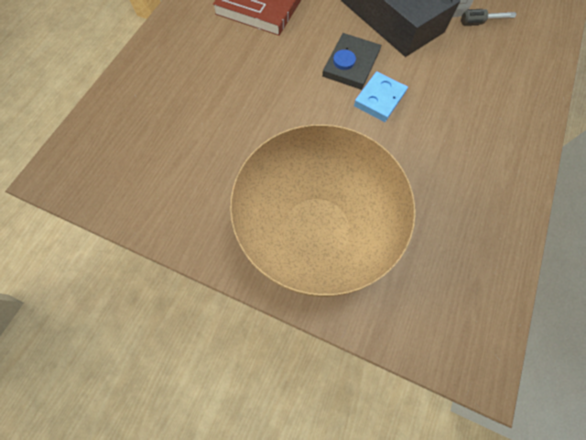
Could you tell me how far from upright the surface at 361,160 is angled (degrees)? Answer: 20 degrees
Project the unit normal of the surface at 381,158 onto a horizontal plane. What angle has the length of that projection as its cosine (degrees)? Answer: 4 degrees
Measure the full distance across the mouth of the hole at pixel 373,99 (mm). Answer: 16 millimeters
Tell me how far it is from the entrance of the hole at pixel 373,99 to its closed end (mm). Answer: 5 millimeters
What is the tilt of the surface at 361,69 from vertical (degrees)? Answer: 90 degrees
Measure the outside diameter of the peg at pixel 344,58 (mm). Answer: 36 millimeters
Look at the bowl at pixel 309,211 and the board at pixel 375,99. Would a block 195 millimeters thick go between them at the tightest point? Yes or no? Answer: no
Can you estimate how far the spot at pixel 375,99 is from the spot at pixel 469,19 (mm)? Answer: 242 millimeters
